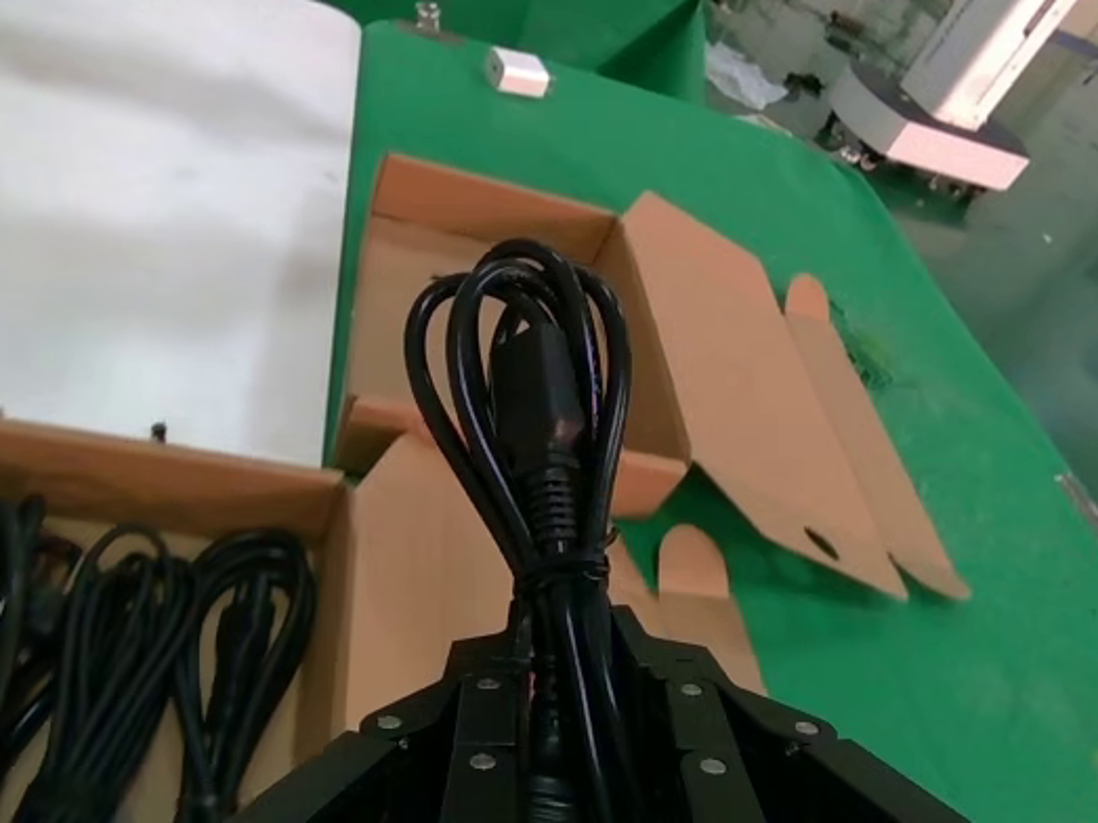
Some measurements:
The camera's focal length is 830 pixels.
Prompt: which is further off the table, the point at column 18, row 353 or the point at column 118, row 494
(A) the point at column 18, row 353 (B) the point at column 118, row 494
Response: (B)

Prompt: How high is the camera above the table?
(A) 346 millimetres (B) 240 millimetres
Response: (A)

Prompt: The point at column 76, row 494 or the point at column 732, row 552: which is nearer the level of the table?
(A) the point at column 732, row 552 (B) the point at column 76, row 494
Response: (A)

